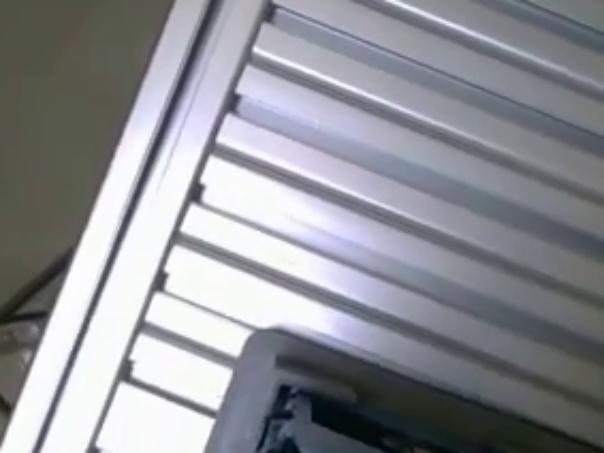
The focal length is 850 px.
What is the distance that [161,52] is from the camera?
357 mm

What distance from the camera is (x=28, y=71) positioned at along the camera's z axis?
1174 mm

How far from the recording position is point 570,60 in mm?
357

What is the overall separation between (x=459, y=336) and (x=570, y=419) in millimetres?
57

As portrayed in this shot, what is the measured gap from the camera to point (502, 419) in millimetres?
340

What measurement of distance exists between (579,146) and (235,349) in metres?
0.164

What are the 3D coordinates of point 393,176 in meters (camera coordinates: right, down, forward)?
(0.038, -0.020, 0.353)

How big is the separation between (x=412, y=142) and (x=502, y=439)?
0.417 feet

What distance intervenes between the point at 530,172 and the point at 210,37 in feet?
0.469

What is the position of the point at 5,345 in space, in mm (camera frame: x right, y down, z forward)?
(-391, 157, 1099)

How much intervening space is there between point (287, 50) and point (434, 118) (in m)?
0.067

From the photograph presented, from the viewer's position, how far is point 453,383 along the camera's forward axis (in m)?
0.344

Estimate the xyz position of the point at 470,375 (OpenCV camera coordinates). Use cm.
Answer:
(6.9, 6.1, 34.5)

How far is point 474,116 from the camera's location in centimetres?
35.5

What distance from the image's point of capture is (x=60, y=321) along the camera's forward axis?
1.143 ft

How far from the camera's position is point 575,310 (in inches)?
13.64

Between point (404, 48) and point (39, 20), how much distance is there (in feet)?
3.071

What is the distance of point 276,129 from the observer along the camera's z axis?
35.8 centimetres
